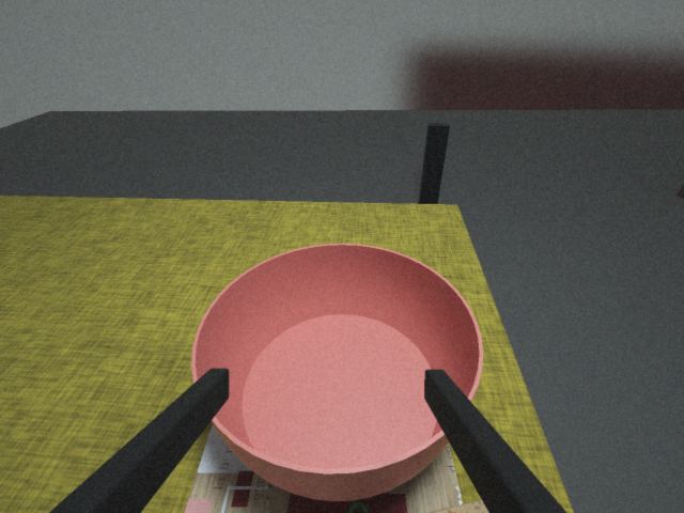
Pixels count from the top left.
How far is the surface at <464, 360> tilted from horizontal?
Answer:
82°.
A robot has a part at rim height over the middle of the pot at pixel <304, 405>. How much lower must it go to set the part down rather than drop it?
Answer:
9.4 cm.
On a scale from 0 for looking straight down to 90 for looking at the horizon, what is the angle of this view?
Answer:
53°.
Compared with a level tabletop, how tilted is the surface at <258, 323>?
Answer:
74°.
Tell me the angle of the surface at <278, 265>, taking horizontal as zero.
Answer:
89°.
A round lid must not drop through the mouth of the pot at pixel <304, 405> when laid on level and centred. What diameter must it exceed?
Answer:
23.5 cm.
